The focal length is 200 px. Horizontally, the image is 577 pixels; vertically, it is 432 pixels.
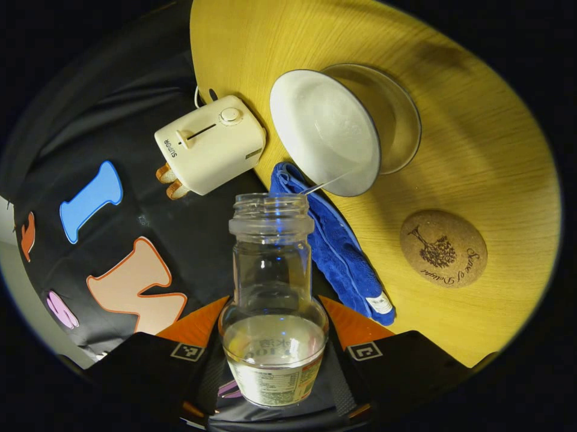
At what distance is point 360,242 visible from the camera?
0.876 ft

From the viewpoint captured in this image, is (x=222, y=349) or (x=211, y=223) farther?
(x=211, y=223)

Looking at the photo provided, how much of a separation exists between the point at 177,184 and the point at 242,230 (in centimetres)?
27.3

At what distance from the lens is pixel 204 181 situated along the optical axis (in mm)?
283

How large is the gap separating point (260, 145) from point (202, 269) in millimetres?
315

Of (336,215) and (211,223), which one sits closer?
(336,215)

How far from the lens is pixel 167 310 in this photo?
1.062 feet

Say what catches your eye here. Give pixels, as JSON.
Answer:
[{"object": "yellow wooden table", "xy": [491, 150]}, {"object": "clear water bottle", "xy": [273, 300]}, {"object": "teacup", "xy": [347, 129]}]

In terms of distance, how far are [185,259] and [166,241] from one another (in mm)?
64

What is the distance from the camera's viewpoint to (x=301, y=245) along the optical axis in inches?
3.57

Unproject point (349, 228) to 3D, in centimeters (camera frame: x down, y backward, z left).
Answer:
(2.0, -26.2, -8.7)

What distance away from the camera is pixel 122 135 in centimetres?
30.7

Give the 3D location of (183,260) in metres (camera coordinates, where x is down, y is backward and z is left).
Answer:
(0.113, -0.369, 0.231)

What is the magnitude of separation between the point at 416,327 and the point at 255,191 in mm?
503

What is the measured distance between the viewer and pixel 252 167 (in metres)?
0.425

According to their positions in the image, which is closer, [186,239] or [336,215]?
[336,215]

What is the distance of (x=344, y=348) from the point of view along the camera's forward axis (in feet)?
0.212

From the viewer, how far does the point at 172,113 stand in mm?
369
